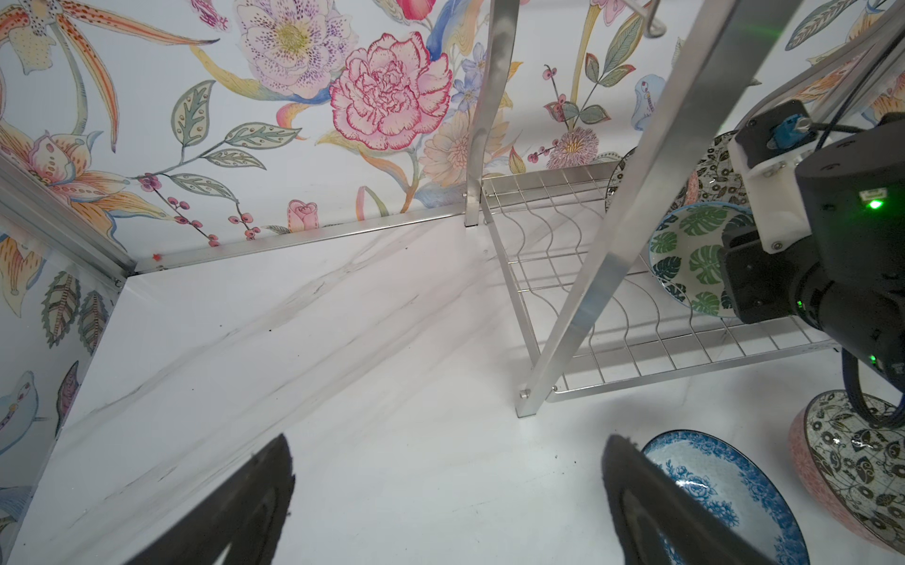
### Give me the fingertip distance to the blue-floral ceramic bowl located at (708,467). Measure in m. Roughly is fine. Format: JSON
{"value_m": 0.32}

